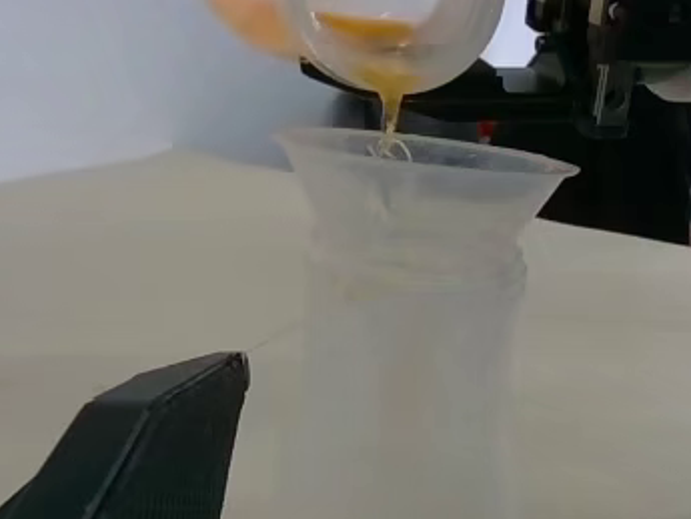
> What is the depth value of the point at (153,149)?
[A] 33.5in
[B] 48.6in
[A]
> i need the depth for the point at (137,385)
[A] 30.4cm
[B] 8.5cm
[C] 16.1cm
[B]
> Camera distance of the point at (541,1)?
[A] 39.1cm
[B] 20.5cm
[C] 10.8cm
[B]
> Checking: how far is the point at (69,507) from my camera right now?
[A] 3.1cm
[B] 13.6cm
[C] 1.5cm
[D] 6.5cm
[D]
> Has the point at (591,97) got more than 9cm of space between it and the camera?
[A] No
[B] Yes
[B]
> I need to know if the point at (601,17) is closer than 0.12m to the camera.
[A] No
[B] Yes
[A]
